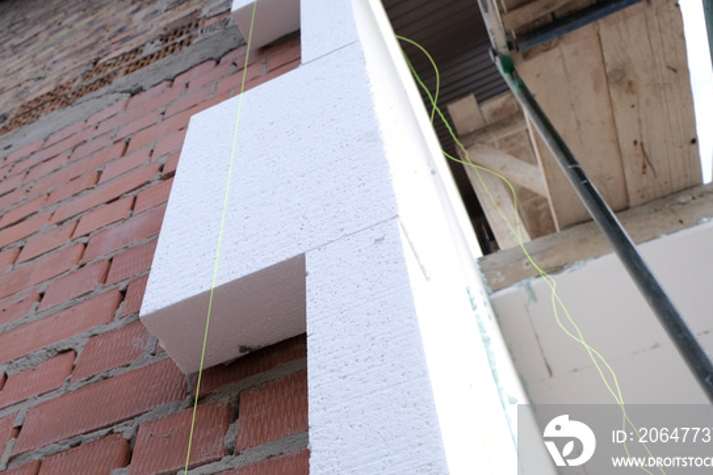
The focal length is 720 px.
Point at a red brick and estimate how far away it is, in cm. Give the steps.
Position in the image: (101, 404)
Endpoints: (16, 441), (181, 374)
Size in pixels = sqrt((181 - 16)^2 + (441 - 374)^2) = 178 px
Actual size: about 22.0 cm
Distance = focal length * actual size / size in pixels = 720 * 22.0 / 178 = 89.0 cm
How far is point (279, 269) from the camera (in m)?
0.74
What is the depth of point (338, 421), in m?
0.62
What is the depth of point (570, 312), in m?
1.24
